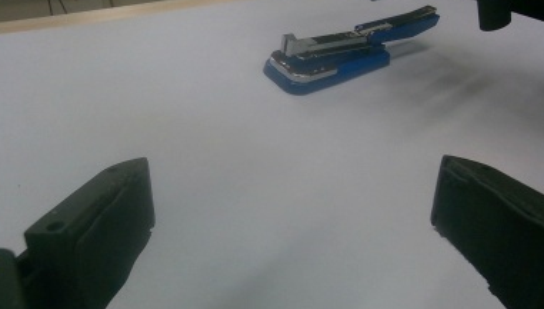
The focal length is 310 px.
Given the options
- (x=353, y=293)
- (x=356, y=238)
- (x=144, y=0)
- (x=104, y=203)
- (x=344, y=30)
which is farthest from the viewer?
(x=144, y=0)

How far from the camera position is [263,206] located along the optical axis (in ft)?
0.609

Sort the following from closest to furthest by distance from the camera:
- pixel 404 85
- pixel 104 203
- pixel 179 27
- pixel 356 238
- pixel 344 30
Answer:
pixel 104 203, pixel 356 238, pixel 404 85, pixel 179 27, pixel 344 30

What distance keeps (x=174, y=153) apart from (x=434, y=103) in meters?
0.231

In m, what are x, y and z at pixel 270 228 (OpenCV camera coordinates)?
(-0.001, 0.041, 0.176)

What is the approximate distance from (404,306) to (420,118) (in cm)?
16.6

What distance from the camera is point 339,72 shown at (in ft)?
0.950

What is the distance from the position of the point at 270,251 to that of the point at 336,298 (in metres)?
0.039

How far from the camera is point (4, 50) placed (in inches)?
11.12

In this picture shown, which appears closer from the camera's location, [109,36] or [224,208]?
[224,208]

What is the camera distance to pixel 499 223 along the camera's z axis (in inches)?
2.81

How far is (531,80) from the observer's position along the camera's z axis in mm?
333

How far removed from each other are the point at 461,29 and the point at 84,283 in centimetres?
50.7

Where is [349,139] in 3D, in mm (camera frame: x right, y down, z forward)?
(58, -11, 238)

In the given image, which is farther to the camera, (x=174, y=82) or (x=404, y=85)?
(x=404, y=85)

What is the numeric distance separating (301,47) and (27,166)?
221 millimetres

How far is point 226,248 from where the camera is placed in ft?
0.540

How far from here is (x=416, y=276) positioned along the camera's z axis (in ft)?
0.537

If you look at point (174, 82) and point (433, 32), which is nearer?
point (174, 82)

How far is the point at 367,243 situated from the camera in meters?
0.174

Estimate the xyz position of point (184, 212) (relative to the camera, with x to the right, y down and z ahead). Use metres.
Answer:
(-0.050, 0.033, 0.178)

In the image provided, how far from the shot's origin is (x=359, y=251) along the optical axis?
6.73 inches

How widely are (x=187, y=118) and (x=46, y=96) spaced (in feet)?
0.384
